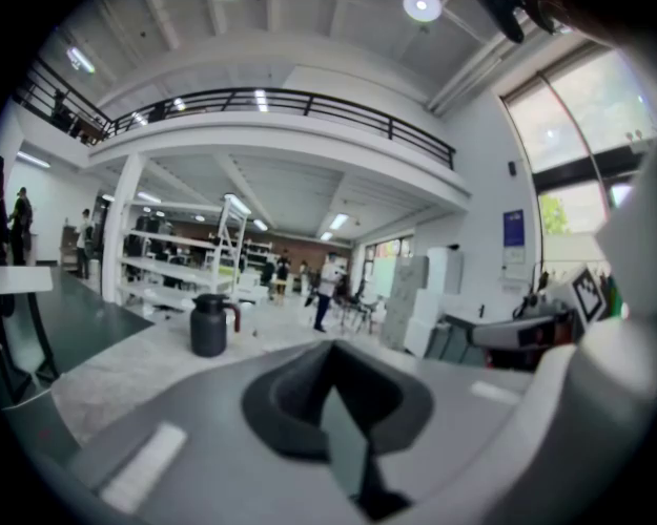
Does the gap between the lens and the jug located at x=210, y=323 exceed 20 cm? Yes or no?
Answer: yes
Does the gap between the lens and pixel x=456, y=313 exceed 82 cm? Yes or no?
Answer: yes
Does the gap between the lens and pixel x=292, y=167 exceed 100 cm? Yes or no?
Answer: yes
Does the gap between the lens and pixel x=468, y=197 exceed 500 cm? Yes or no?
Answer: no
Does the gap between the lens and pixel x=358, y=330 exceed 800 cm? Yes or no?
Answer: no
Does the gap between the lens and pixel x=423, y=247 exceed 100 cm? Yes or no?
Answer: yes
